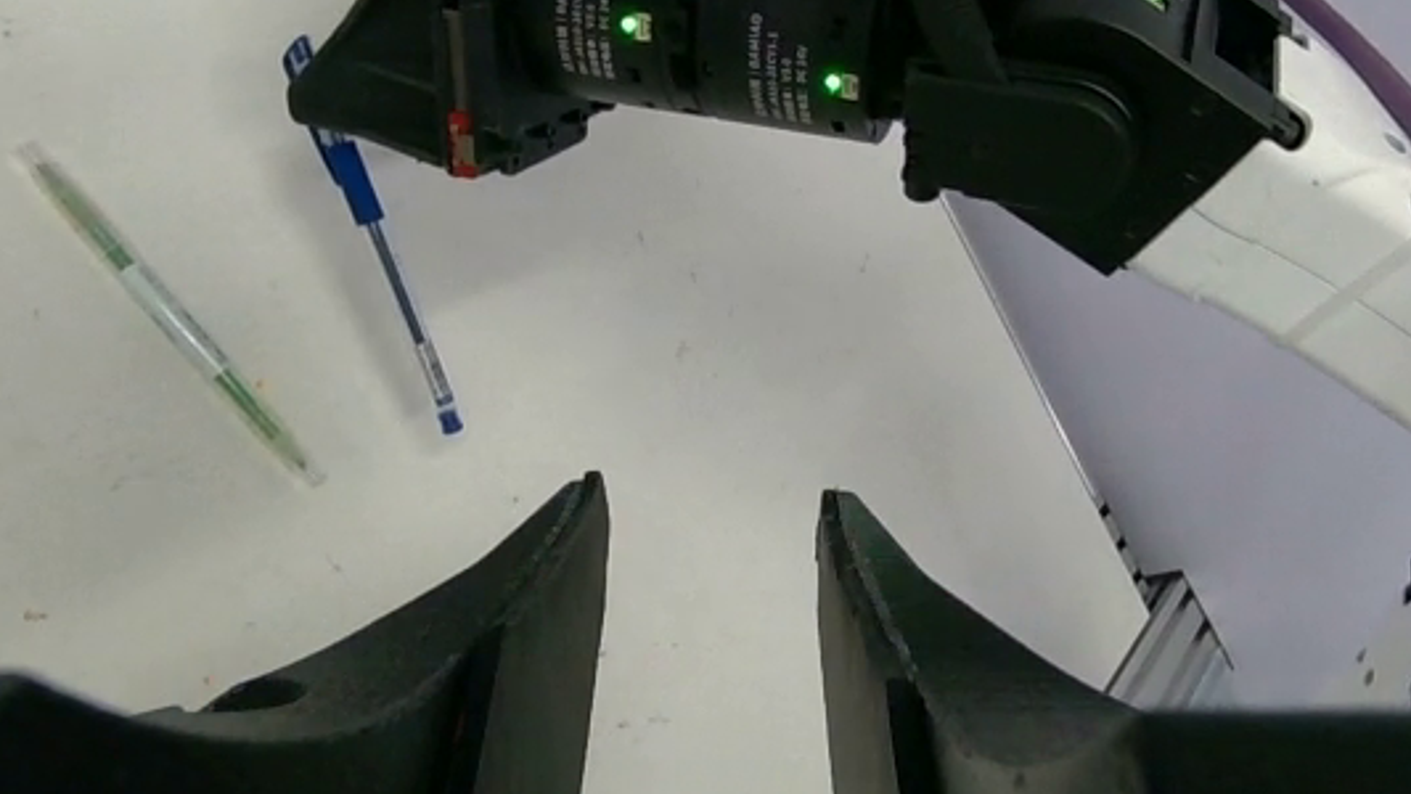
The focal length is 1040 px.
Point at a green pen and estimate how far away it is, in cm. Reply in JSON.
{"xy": [86, 218], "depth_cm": 36.9}
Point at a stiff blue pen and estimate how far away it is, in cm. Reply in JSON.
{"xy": [340, 152], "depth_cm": 38.4}
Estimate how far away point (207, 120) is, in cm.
41.1
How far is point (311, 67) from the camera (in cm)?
34.5
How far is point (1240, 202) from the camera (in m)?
0.249
